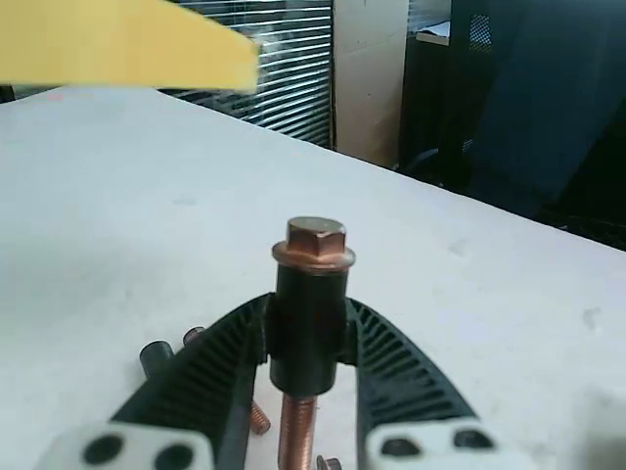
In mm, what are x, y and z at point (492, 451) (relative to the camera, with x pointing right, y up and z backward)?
(28, -36, -74)

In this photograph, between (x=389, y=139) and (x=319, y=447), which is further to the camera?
(x=389, y=139)

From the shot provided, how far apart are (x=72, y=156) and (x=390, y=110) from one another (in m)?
1.373

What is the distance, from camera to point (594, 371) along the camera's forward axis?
0.937 feet

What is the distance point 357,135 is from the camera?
156.7 cm

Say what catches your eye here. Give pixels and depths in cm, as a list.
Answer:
- bolt (315, 244): 11.4 cm
- sleeve (308, 333): 11.9 cm

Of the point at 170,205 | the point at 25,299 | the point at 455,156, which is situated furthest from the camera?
the point at 455,156

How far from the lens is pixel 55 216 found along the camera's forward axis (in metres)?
0.397

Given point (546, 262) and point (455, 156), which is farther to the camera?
point (455, 156)

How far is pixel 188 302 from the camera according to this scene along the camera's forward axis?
30.8 centimetres

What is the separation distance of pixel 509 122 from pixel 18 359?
518 mm

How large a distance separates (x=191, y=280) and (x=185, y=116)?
375 mm

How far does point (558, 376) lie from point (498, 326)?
0.048 m

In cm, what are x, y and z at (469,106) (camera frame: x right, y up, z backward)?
(20.5, 17.9, -61.3)

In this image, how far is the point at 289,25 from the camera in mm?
1158

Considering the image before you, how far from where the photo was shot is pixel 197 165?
498mm

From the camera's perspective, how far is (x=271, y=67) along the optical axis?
1161 mm

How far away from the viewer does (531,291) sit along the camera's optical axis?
35.1cm
